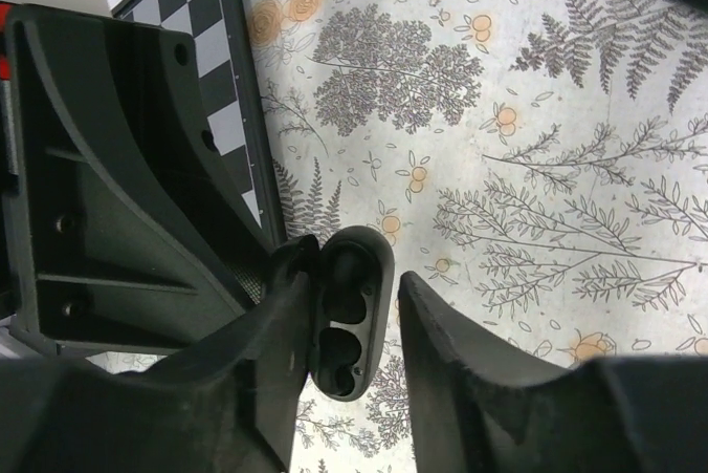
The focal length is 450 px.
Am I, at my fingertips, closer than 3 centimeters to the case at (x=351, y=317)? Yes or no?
Yes
